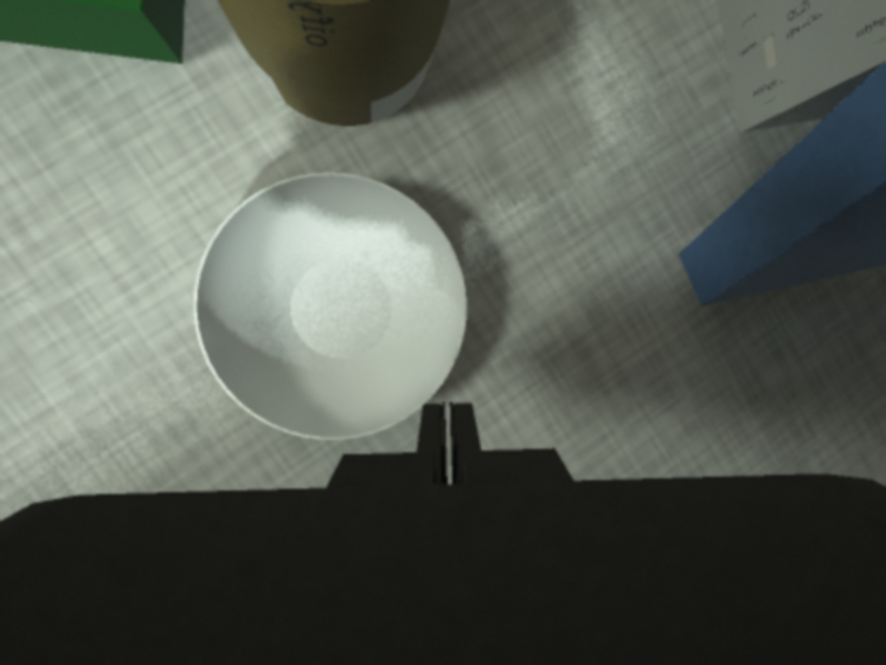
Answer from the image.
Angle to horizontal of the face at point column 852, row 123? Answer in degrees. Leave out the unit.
90
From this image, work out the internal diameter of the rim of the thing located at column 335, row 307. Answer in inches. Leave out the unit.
4
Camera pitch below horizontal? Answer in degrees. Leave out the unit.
81
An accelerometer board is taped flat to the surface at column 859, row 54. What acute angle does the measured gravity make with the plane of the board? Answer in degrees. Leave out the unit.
0
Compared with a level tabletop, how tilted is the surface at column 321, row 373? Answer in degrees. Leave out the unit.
33
